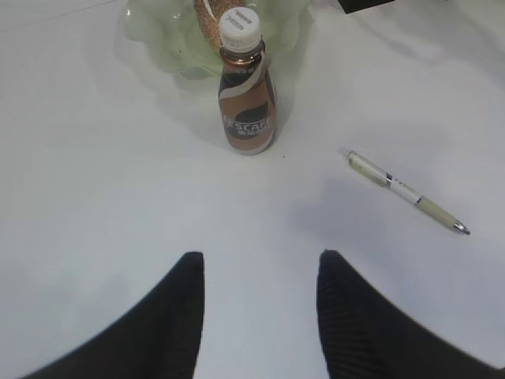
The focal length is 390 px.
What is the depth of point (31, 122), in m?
0.462
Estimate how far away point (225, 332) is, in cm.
35.2
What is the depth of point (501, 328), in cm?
34.0
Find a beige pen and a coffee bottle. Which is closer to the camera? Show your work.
Beige pen: at (360, 163), depth: about 40.6 cm
Coffee bottle: at (248, 102), depth: about 34.4 cm
Compare the depths: 34.4 < 40.6
Closer to the camera: coffee bottle
